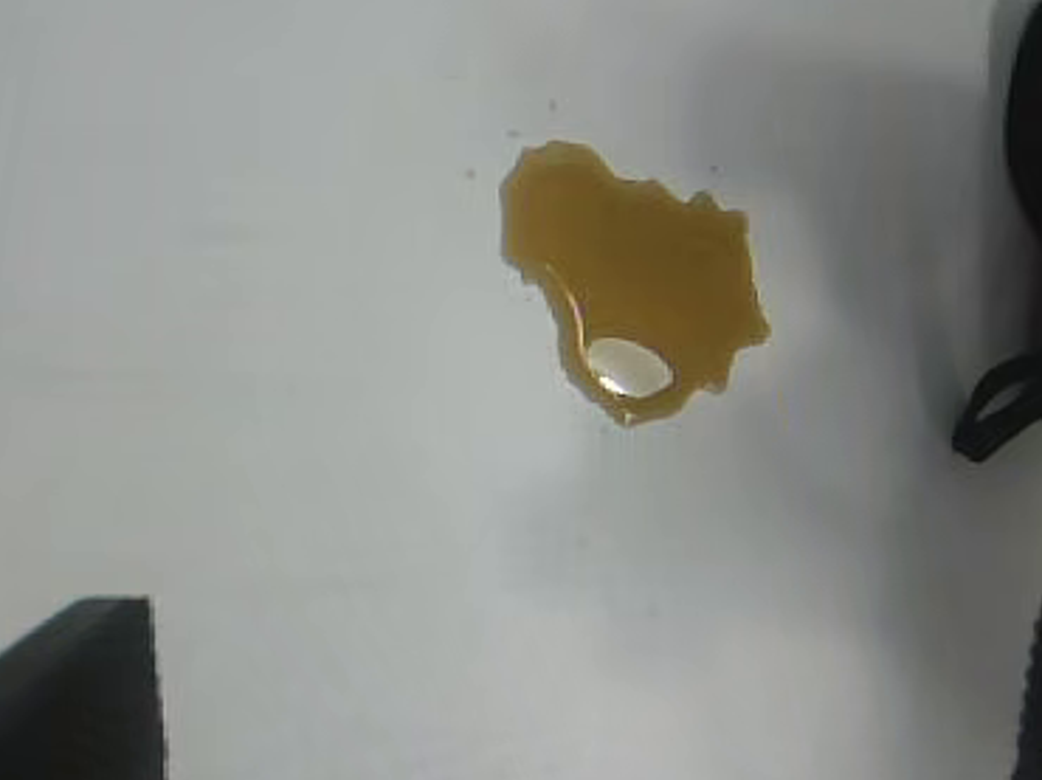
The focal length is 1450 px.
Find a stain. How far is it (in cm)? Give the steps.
Pixel: (643, 271)
Endpoints: (575, 144), (705, 387)
Apparent span = sqrt((705 - 575)^2 + (387 - 144)^2) = 276 px
Real span: about 6.4 cm
Distance from the camera = focal length * real span / apparent span = 1450 * 6.4 / 276 = 33.6 cm
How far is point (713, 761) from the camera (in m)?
0.343
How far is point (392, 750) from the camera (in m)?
0.302
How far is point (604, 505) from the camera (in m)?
0.324
